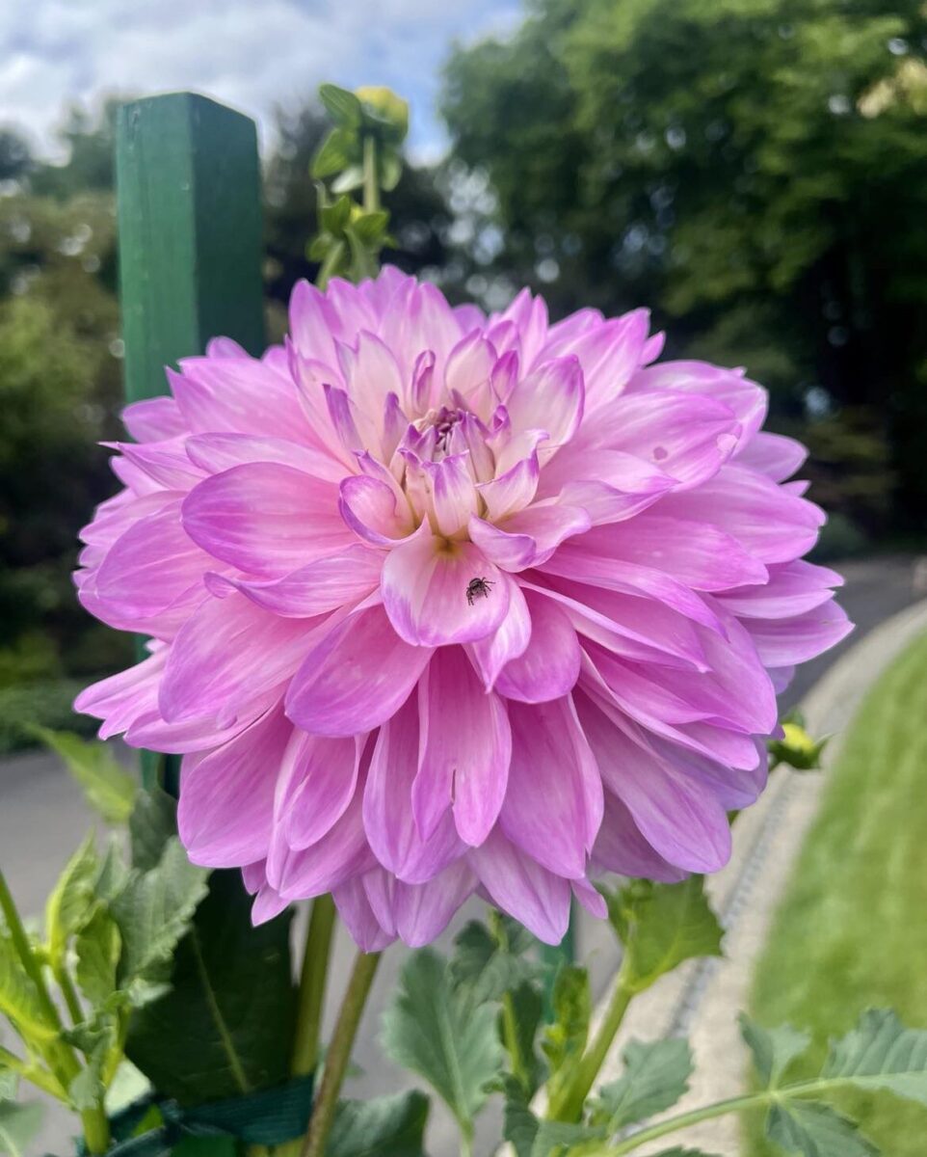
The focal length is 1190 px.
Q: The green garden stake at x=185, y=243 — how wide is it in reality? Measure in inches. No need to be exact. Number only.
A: 2
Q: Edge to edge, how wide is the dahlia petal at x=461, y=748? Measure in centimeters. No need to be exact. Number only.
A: 2
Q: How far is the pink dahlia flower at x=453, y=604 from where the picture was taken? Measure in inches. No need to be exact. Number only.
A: 12
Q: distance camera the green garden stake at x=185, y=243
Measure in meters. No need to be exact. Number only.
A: 0.40
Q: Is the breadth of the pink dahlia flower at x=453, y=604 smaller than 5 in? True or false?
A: false
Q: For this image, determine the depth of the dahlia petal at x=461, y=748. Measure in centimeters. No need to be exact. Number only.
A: 31
